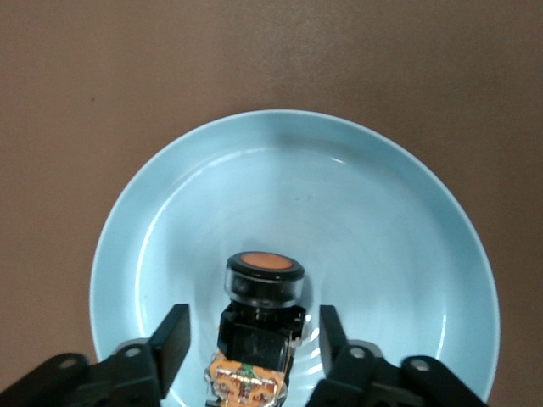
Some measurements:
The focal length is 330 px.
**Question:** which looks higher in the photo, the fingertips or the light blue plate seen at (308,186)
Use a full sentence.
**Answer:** The light blue plate seen at (308,186) is higher in the photo.

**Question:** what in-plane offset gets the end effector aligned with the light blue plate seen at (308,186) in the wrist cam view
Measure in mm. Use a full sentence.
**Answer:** The alignment correction needed for the light blue plate in the gripper's own frame is 27 millimetres right and 72 millimetres up.

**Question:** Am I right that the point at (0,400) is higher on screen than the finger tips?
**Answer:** No.

